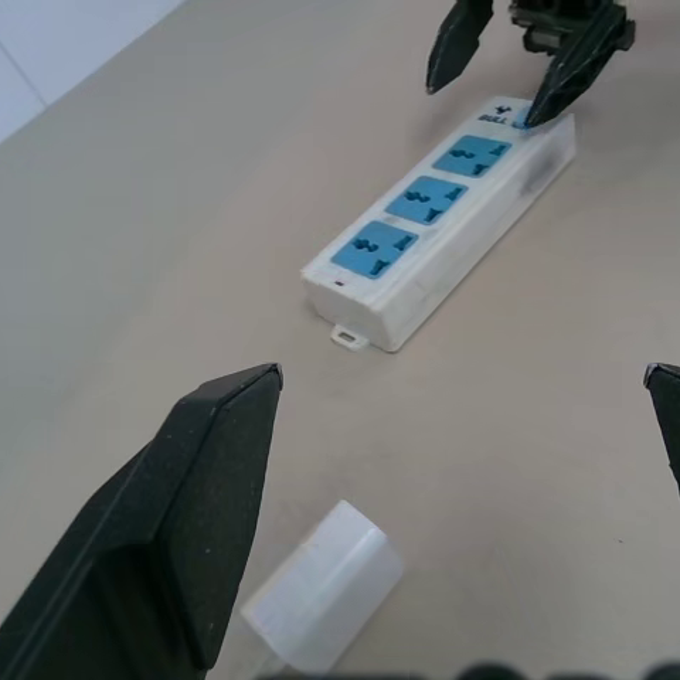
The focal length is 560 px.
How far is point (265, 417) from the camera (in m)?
0.095
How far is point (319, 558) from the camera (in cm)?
18.9
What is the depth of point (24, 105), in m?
0.570
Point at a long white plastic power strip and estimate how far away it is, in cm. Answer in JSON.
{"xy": [398, 261], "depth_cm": 26.6}
